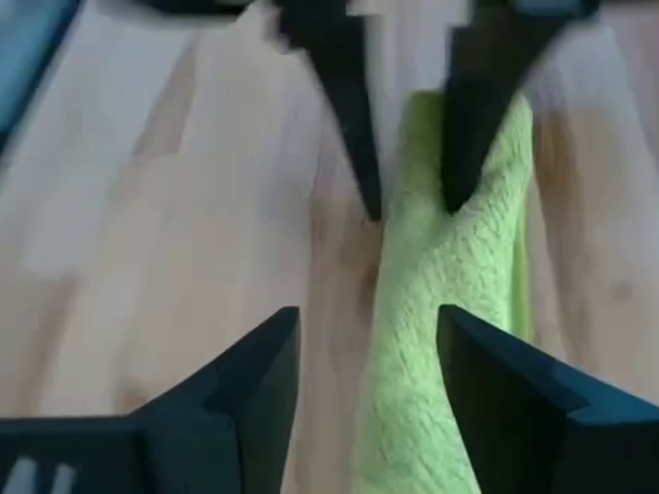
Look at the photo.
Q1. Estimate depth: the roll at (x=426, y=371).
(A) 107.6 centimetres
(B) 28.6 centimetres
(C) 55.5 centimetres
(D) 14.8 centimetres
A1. D

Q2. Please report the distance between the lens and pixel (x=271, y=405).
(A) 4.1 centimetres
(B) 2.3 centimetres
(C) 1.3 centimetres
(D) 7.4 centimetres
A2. D

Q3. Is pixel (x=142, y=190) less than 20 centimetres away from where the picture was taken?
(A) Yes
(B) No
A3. B

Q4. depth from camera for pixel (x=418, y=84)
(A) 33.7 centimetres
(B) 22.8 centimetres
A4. B

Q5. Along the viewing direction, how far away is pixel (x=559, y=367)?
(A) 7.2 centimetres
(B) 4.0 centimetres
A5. A

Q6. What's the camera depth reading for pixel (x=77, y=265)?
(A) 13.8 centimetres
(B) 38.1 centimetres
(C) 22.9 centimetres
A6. C

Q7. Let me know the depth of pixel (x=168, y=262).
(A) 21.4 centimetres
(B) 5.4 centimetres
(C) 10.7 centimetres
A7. A

